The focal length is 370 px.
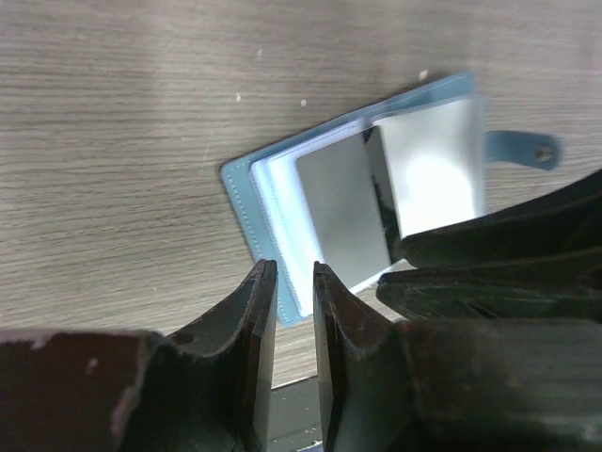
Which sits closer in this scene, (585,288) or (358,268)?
(585,288)

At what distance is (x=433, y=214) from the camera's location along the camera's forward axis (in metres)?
0.230

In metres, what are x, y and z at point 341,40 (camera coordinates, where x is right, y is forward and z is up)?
(0.021, 0.190, 0.097)

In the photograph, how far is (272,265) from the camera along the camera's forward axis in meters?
0.145

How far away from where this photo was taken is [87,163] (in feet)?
0.511

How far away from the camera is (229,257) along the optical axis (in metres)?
0.196

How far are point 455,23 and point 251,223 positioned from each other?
0.170 meters

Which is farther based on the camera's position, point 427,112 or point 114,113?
point 427,112

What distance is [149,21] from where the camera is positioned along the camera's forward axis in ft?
0.498

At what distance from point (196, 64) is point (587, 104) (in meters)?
0.307

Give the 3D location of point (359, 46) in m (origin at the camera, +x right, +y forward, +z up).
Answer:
(0.031, 0.195, 0.096)

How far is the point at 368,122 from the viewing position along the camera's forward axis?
20.0 centimetres

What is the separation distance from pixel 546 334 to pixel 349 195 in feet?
0.561

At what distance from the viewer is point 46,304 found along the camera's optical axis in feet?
0.536

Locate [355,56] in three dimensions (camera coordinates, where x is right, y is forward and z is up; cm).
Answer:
(2.8, 19.6, 9.1)

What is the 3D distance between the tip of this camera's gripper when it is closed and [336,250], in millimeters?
65

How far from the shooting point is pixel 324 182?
0.638 feet

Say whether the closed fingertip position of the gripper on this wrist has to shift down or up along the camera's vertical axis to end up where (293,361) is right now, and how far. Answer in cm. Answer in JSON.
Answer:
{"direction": "down", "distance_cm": 6.6}

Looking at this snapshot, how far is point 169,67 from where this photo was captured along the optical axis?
159mm

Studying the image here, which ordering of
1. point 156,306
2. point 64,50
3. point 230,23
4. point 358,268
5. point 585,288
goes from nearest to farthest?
point 585,288 < point 64,50 < point 230,23 < point 156,306 < point 358,268

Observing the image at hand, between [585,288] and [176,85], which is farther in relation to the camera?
[176,85]

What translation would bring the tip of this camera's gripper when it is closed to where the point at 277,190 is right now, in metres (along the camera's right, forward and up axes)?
(-0.009, 0.036, 0.037)

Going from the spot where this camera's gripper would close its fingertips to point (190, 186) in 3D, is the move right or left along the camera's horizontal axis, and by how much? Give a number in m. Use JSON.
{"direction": "left", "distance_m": 0.050}

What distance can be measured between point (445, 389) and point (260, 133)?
0.169 m

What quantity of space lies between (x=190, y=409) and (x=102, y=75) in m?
0.150

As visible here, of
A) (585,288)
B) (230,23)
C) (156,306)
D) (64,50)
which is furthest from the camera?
(156,306)

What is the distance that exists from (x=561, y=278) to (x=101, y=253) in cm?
18.1
